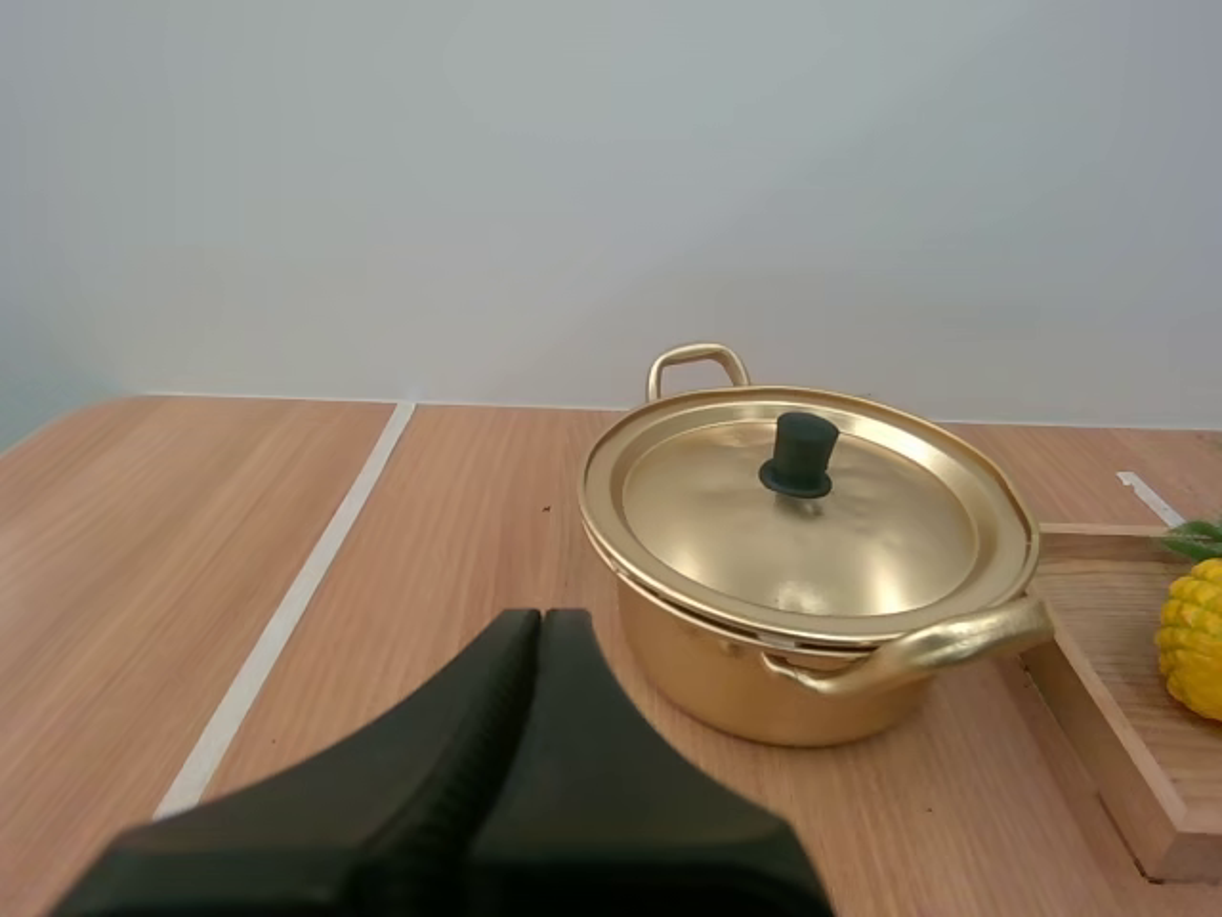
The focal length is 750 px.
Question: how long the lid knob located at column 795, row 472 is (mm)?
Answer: Probably 32 millimeters.

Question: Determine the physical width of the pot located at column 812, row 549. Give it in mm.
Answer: About 158 millimeters.

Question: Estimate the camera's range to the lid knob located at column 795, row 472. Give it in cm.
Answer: The lid knob located at column 795, row 472 sits about 27.5 centimeters away.

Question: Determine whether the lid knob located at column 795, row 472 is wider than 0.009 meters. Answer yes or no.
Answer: Yes

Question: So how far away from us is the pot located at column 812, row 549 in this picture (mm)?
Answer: Around 253 millimeters.

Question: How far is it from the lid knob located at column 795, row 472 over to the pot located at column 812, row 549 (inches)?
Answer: Around 1.3 inches, point to point.

